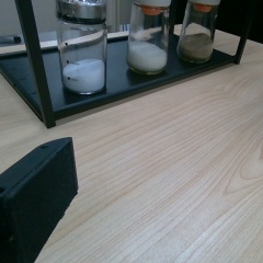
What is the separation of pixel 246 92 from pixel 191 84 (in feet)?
0.299

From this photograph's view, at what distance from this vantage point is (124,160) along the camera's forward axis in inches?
9.18

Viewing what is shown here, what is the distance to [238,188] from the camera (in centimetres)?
20.6

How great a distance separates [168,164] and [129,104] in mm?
118

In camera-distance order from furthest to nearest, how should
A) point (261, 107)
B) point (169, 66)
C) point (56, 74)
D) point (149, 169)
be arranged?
point (169, 66), point (56, 74), point (261, 107), point (149, 169)

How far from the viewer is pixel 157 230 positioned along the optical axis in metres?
0.174

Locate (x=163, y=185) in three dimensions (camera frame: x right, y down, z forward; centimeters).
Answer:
(2.9, 4.8, 20.8)

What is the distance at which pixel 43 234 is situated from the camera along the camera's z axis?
7.3cm

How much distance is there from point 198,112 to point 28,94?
0.702 feet

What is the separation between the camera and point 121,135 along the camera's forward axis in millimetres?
265

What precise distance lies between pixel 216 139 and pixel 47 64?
28.2cm

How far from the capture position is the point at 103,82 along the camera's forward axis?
326 mm

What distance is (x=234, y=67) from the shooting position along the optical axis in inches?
17.76

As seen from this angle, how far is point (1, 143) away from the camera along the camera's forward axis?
25.0cm

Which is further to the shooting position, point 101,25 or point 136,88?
point 136,88

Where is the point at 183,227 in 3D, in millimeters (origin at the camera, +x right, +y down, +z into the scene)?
(39, 72, 176)

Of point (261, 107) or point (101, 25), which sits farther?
point (261, 107)

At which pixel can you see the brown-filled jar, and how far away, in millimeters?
(196, 34), 401 millimeters
